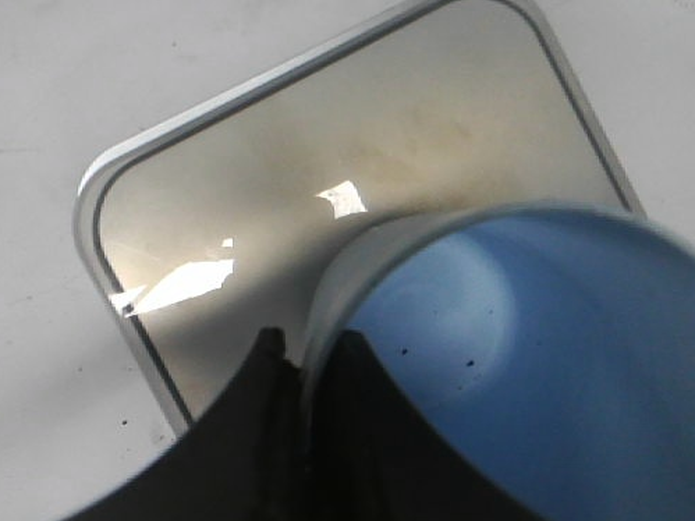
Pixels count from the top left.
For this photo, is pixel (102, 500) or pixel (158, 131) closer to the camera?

pixel (102, 500)

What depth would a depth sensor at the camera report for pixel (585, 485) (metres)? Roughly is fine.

0.16 metres

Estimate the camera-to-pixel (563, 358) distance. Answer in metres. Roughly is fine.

0.18 metres

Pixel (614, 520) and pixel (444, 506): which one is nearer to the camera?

pixel (444, 506)

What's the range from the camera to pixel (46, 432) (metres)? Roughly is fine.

0.22 metres

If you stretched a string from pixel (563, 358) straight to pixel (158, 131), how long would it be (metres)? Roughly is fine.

0.14 metres

